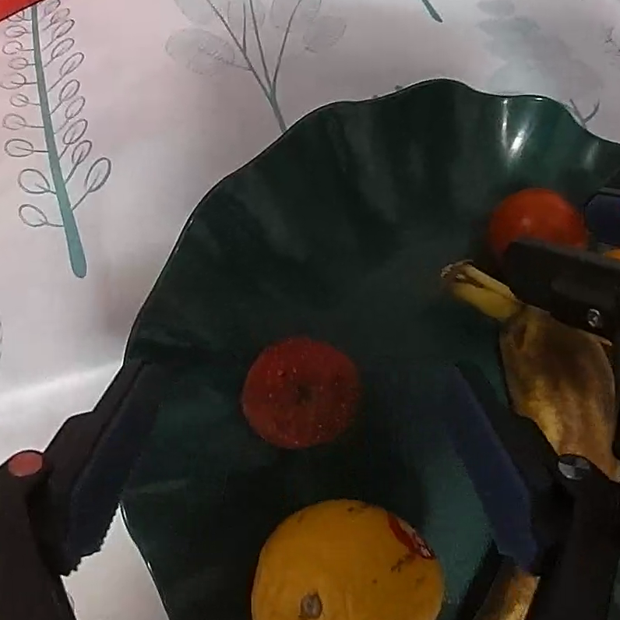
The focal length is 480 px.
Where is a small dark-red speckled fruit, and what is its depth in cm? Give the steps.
Position in the image: (300, 392)
Opposite edges: (245, 380), (356, 408)
Size in the image = √((356 - 245)² + (408 - 380)²) = 114 px
Physical size ≈ 3.2 cm
Depth = focal length · physical size / size in the image = 480 · 3.2 / 114 = 13.5 cm
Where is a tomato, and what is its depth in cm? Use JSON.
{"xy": [536, 223], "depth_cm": 14.6}
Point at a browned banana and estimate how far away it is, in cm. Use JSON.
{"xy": [559, 381], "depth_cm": 12.2}
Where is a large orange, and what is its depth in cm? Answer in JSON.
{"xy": [346, 589], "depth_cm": 9.1}
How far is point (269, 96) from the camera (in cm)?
18.5
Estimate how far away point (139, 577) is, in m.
0.130
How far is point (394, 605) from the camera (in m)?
0.090
